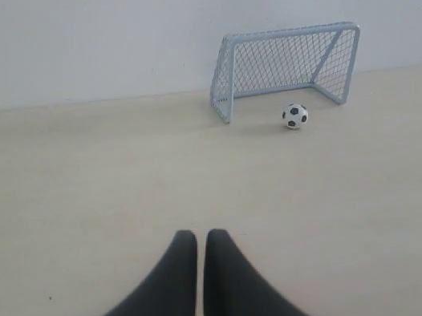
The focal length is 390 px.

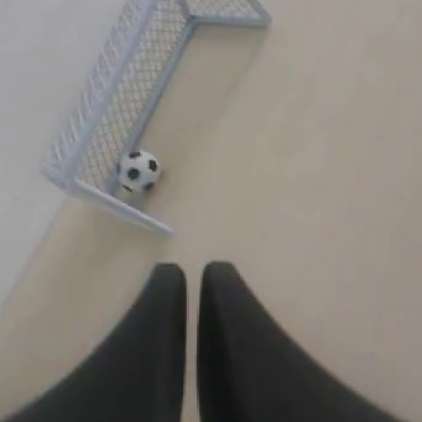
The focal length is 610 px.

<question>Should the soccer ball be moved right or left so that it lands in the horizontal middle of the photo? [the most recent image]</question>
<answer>right</answer>
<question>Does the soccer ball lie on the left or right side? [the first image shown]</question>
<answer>right</answer>
